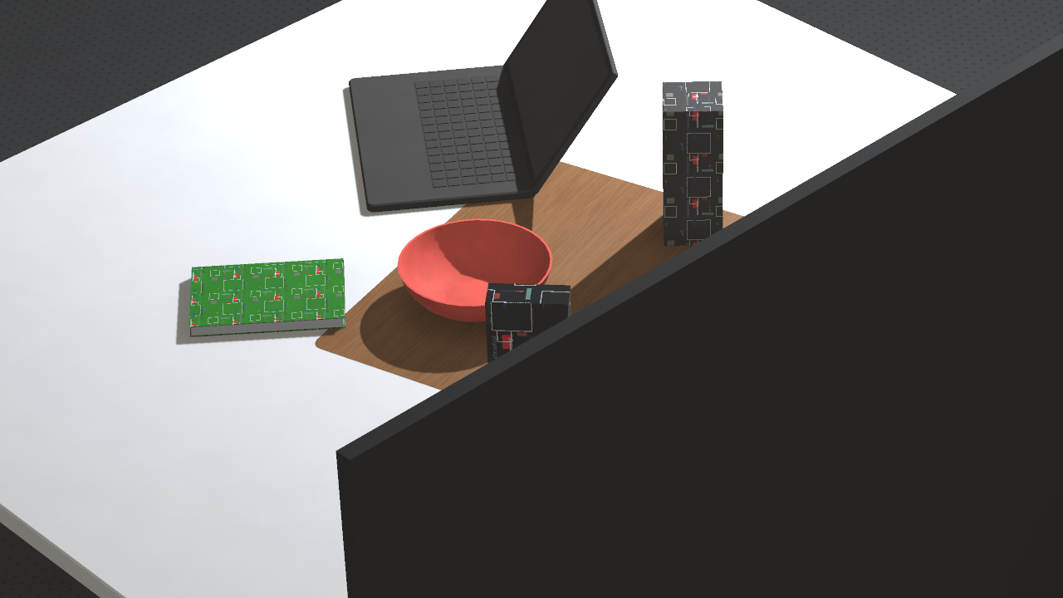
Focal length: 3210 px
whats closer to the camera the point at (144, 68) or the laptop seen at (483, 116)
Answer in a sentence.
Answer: That's the laptop seen at (483, 116).
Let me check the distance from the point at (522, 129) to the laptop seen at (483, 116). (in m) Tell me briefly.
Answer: Around 0.07 m, point to point.
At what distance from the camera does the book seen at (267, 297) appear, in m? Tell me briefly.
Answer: Somewhere near 3.90 m.
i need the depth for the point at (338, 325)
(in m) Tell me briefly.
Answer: Estimated at 3.87 m.
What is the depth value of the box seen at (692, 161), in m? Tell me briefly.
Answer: About 3.92 m.
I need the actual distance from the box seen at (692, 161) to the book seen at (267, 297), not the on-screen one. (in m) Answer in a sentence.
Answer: The distance is about 0.54 m.
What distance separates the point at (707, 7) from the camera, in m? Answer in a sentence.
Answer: The camera is 4.48 m from the point at (707, 7).
